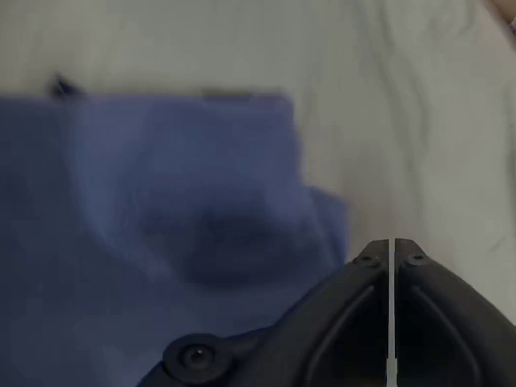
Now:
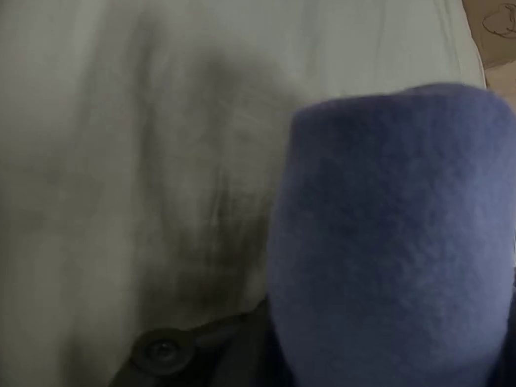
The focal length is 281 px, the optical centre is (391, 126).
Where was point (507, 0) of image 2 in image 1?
out of view
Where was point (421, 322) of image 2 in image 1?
out of view
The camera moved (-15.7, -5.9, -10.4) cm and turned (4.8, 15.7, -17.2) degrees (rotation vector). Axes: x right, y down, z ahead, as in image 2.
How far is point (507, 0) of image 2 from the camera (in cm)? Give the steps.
Same point in image 1: out of view, so can't triangulate
Estimated depth ≈ 83.9 cm
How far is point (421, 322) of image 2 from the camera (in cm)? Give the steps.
Same point in image 1: out of view, so can't triangulate
Estimated depth ≈ 4.9 cm
